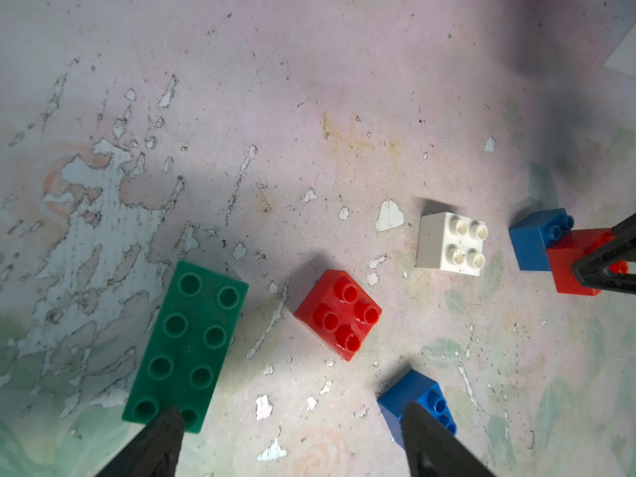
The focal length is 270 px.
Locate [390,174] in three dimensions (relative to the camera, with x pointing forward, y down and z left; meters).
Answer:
(0.171, -0.036, -0.043)

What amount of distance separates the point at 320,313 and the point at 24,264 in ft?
0.414

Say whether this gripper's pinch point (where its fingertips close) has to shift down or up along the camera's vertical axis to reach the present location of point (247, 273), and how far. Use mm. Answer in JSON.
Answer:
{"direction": "up", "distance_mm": 39}

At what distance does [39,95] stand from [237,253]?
10.1cm

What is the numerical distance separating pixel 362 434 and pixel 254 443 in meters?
0.065

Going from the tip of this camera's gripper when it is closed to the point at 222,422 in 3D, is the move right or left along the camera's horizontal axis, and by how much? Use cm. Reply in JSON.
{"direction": "left", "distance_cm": 3.9}

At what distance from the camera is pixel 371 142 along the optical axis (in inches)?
6.56

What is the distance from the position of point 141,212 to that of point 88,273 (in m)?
0.033

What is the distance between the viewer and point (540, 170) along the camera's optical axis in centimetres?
22.8

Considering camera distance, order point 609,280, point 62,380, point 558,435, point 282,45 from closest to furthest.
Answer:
point 62,380 → point 282,45 → point 609,280 → point 558,435

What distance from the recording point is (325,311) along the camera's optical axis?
125 millimetres

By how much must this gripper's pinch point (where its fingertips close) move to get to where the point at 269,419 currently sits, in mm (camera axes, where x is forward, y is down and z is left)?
(43, 33, 16)

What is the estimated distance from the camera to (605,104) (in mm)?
265

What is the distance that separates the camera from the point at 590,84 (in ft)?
0.842

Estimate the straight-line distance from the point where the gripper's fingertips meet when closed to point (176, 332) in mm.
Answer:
52

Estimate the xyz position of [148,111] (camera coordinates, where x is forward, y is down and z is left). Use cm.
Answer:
(11.9, -5.4, 7.8)

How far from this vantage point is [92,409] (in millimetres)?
104

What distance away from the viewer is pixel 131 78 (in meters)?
0.117

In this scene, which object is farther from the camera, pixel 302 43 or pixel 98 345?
pixel 302 43

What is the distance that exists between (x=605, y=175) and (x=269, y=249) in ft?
1.005

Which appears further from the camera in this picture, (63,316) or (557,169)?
(557,169)

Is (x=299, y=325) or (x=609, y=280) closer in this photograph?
(x=299, y=325)

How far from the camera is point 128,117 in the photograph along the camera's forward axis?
11.5 cm

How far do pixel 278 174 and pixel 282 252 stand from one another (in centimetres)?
3.9

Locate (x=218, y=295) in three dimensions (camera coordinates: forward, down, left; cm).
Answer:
(10.6, 2.2, 4.1)

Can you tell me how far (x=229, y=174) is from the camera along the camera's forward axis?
0.434ft

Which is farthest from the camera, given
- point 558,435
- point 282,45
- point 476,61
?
point 558,435
